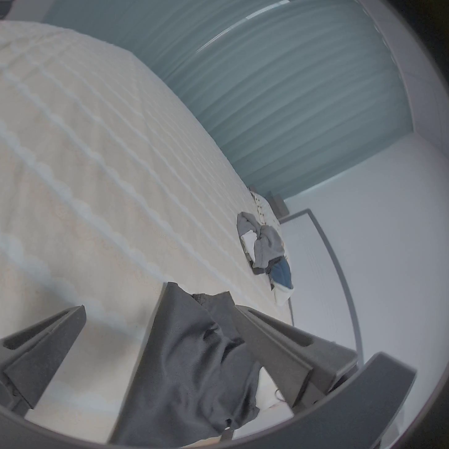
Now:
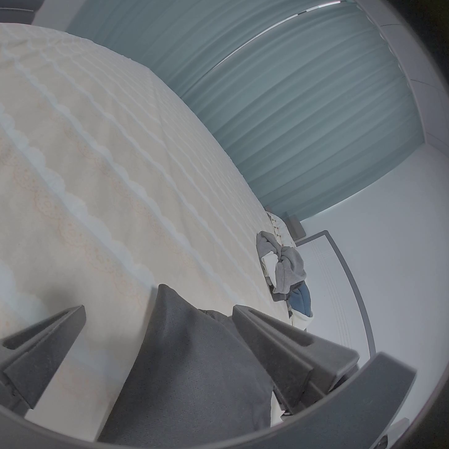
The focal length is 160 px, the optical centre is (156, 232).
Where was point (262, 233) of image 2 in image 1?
[242, 214]
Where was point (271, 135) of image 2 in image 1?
[255, 117]
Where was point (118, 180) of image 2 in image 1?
[112, 181]
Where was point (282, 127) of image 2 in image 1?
[266, 109]
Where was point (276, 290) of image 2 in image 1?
[255, 265]
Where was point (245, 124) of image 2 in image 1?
[230, 106]
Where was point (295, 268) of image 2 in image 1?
[273, 245]
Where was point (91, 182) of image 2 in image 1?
[91, 187]
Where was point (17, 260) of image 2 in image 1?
[48, 255]
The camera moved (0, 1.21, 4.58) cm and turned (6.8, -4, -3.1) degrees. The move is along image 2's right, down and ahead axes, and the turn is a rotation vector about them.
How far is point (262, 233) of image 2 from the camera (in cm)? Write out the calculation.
Match in image 1: (242, 214)
Lens distortion: too large to triangulate
Estimated depth: about 50.5 cm
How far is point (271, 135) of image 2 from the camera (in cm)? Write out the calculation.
Match in image 1: (255, 117)
Lens distortion: too large to triangulate
Estimated depth: about 103.4 cm
